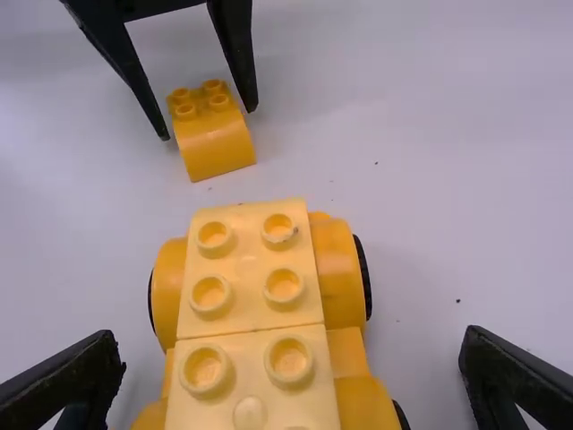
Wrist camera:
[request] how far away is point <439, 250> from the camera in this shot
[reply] ~0.129 m
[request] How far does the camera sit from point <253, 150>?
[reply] ~0.166 m
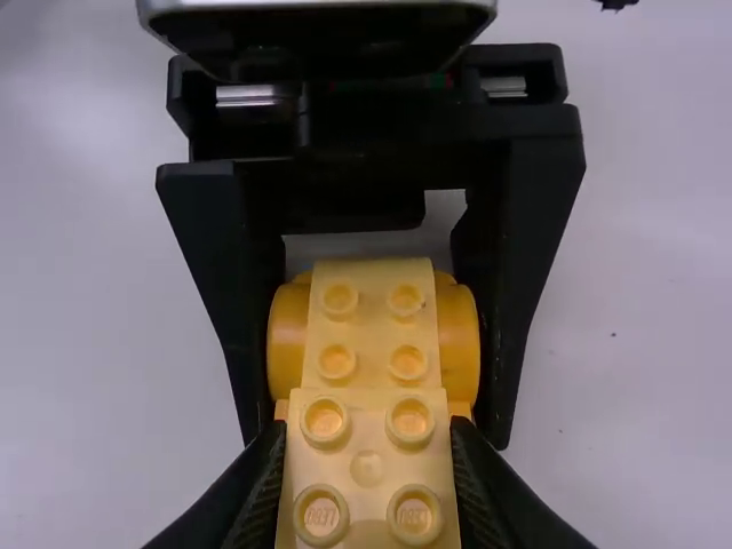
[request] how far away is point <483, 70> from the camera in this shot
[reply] ~0.114 m
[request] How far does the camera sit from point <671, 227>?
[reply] ~0.177 m
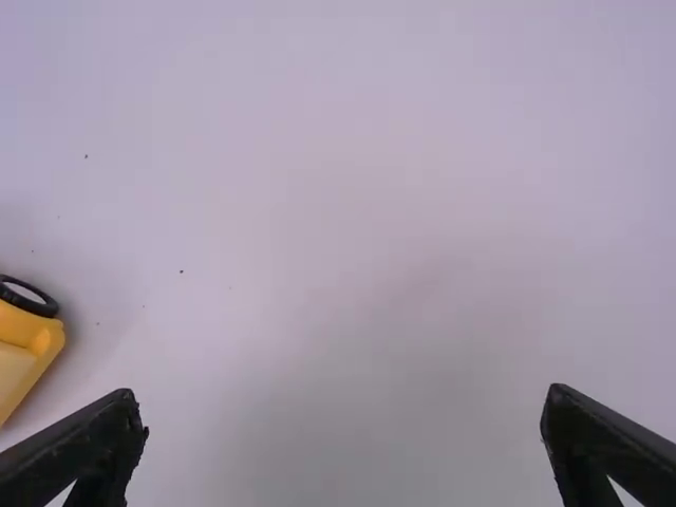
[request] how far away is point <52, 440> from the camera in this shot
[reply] ~0.069 m
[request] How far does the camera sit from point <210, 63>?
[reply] ~0.200 m
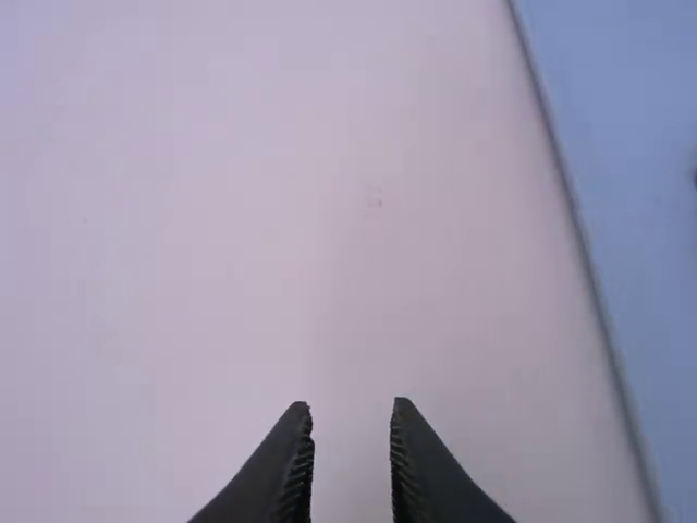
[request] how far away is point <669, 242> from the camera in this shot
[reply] ~0.204 m
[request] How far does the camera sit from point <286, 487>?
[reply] ~0.069 m
